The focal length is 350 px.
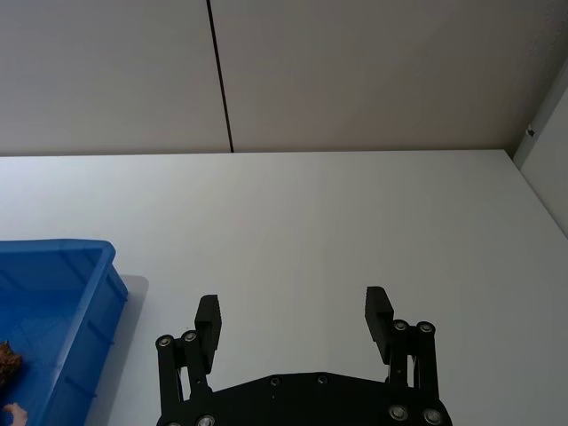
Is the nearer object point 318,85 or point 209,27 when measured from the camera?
point 209,27

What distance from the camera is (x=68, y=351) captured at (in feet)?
0.87

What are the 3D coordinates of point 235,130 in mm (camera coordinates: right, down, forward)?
(-71, -126, 533)

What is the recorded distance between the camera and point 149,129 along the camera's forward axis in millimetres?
534

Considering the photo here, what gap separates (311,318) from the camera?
0.35 m

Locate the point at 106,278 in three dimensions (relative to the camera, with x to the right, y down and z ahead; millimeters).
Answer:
(-167, 62, 331)

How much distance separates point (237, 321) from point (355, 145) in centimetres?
32.9

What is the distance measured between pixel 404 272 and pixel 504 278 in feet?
0.35

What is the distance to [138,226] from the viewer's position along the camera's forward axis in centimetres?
44.7

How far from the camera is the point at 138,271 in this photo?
398 millimetres

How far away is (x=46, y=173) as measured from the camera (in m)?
0.53

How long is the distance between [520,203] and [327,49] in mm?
323

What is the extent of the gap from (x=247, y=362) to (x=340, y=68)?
1.218ft

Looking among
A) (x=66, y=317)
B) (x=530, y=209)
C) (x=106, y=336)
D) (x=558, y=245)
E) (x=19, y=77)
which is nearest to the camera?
(x=106, y=336)

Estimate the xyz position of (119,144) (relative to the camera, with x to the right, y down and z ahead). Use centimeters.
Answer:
(-26.1, -11.1, 55.6)

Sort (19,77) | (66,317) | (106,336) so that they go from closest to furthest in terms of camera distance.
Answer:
(106,336)
(66,317)
(19,77)

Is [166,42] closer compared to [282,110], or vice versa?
[166,42]

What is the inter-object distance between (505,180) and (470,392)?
0.31 m

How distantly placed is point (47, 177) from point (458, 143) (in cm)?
62.5

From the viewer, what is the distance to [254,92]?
0.49 meters

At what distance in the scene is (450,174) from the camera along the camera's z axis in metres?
0.50

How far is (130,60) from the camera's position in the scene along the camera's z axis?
1.505ft

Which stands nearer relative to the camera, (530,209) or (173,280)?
(173,280)
